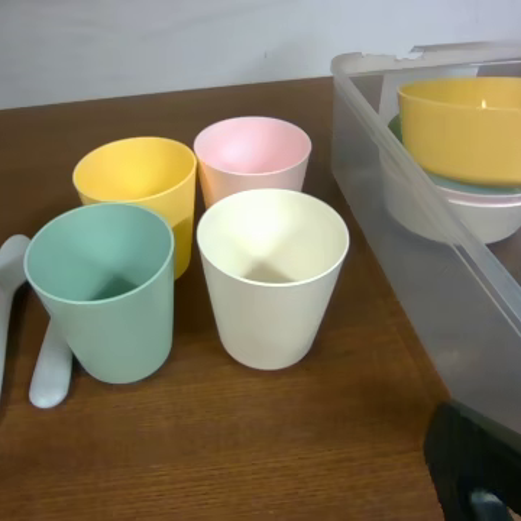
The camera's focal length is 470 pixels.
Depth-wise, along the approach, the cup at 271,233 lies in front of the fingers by 0.185 meters.
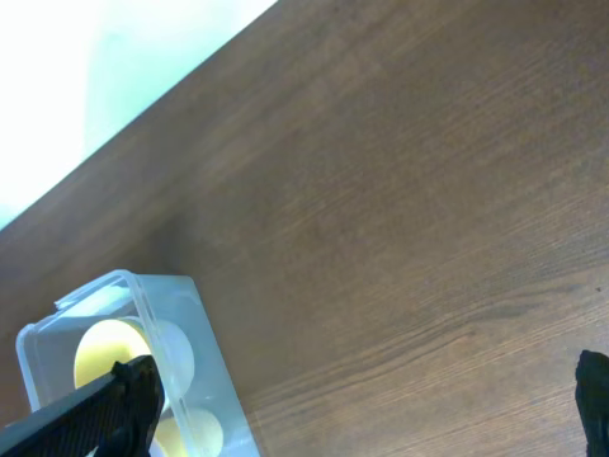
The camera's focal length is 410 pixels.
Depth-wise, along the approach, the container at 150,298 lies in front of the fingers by 0.267 meters.
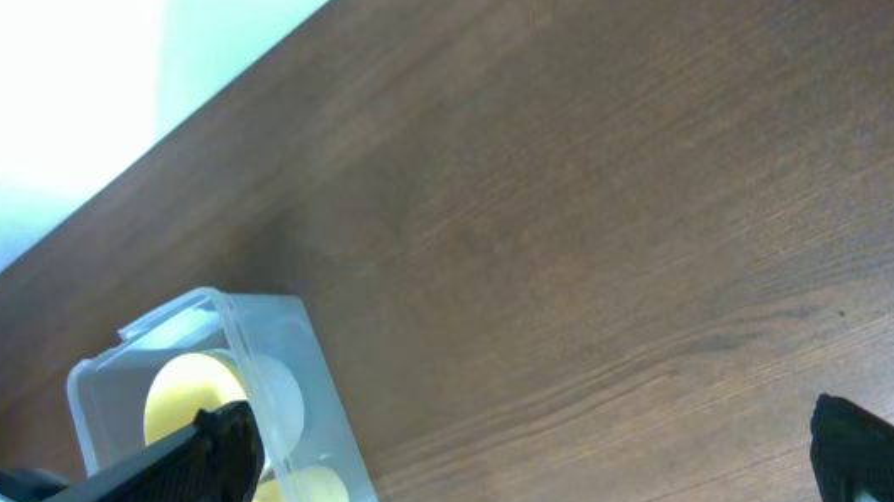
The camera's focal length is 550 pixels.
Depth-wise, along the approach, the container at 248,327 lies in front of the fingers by 0.271 meters.
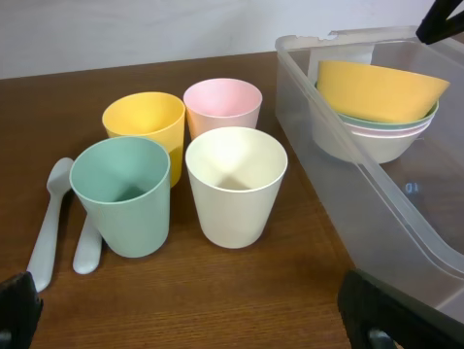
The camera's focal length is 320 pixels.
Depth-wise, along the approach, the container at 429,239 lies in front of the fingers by 0.063 meters.
